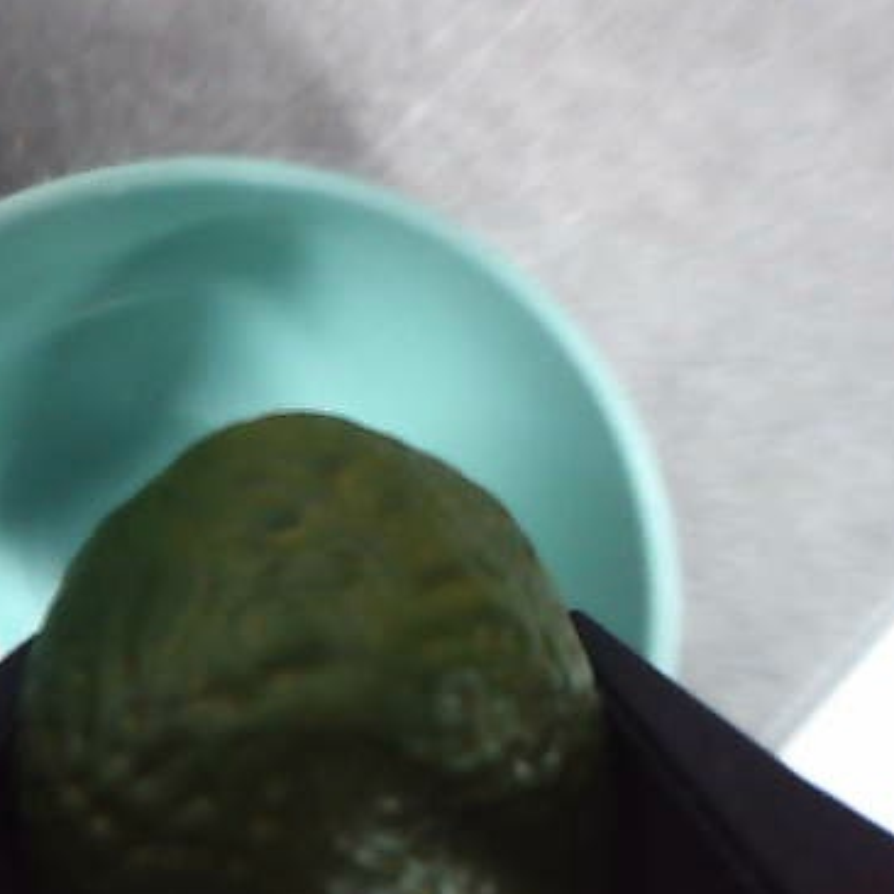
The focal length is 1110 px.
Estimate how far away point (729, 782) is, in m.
0.084
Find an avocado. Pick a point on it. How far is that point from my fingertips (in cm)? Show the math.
Where the fingertips would meet: pixel (332, 648), depth ≈ 12.3 cm
Avocado: pixel (313, 729), depth ≈ 7.8 cm
Forward = object depth − fingertip depth = 7.8 − 12.3 = -4.5 cm
Right of the fingertips ≈ -0.2 cm
Down from the fingertips ≈ -0.5 cm
Distance = √(forward² + right² + down²) = √((-4.5)² + (-0.2)² + (-0.5)²) = 4.5 cm
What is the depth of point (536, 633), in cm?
9.1
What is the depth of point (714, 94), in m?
0.207
